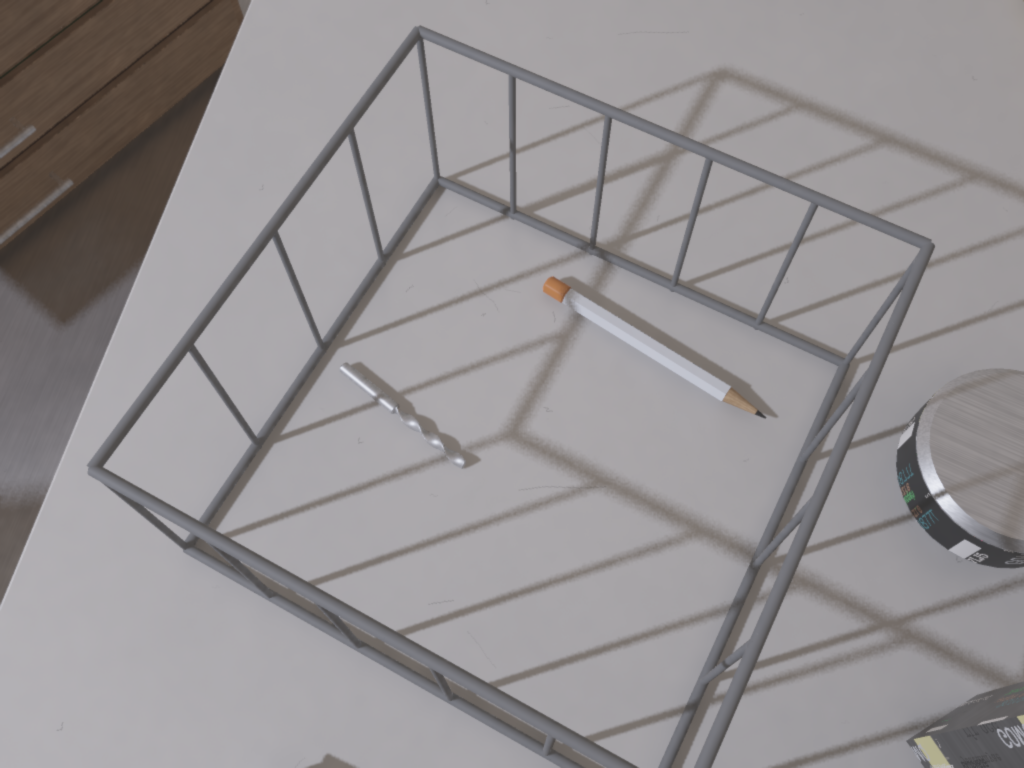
Let me know the depth of the spot at pixel (834, 611). Answer in cm.
Answer:
43.9
Let me know the depth of the pencil at (647, 345). Answer in cm.
Answer:
48.2
Let me know the depth of the spot at pixel (870, 307). Answer in cm.
Answer:
50.0
Let me know the depth of the spot at pixel (973, 397). Answer in cm.
Answer:
44.2
Let me know the depth of the spot at pixel (418, 243). Answer in cm.
Answer:
51.7
